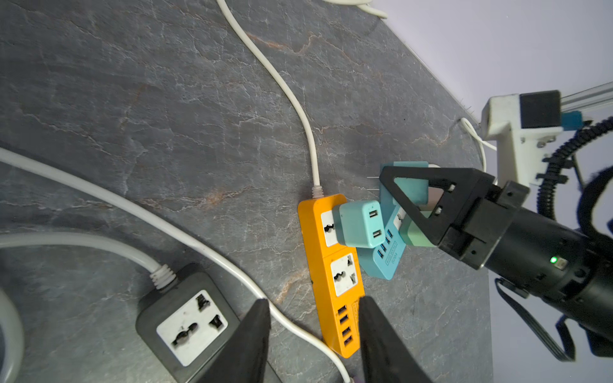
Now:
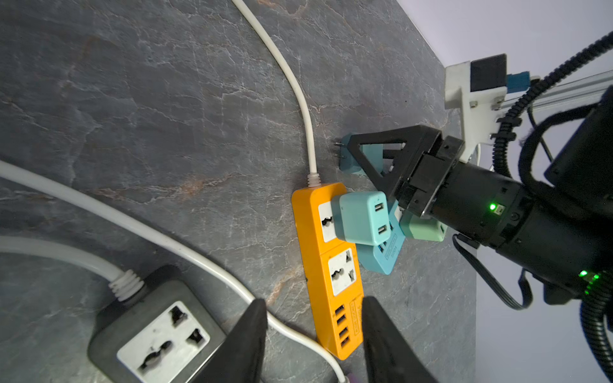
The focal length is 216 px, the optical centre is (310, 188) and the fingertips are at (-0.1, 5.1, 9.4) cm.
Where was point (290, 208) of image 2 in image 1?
[296, 217]
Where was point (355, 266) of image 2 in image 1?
[356, 270]
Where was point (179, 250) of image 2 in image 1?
[203, 251]
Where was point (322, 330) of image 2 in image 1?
[326, 330]
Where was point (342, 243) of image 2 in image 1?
[343, 247]
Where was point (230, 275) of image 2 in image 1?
[245, 274]
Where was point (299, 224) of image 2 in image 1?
[305, 231]
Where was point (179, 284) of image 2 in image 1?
[204, 276]
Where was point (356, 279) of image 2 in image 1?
[357, 282]
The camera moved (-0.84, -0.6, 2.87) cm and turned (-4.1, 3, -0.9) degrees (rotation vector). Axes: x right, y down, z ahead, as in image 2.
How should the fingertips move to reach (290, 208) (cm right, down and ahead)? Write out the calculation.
Match in image 1: (296, 217)
Lens distortion: small
Without the rotation = (296, 217) rotated by (4.1, -3, 0.9) degrees = (284, 201)
Shift in y = 201 − 208 = -7 px, too small to triangulate
Depth ≈ 21.5 cm
Right of the camera = (x − centre x) × depth ÷ focal length = (290 − 310) × 21.5 ÷ 216 = -2.0 cm
Down from the camera = (y − centre y) × depth ÷ focal length = (208 − 188) × 21.5 ÷ 216 = 2.0 cm
From the fingertips = (right, down, depth) − fingertips = (-2.0, 2.0, 21.5) − (-0.1, 5.1, 9.4) = (-1.9, -3.1, 12.1) cm
Between the fingers? no
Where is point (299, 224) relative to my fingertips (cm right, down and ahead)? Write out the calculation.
Match in image 1: (305, 231)
Lens distortion: small
Without the rotation = (305, 231) rotated by (4.1, -3, 0.9) degrees = (293, 215)
Shift in y = 215 − 224 = -9 px, too small to triangulate
Depth ≈ 21.1 cm
Right of the camera ≈ -1.0 cm
Down from the camera ≈ 3.3 cm
From the fingertips = (right, down, depth) − fingertips = (-1.0, 3.3, 21.1) − (-0.1, 5.1, 9.4) = (-0.9, -1.8, 11.7) cm
Between the fingers? no
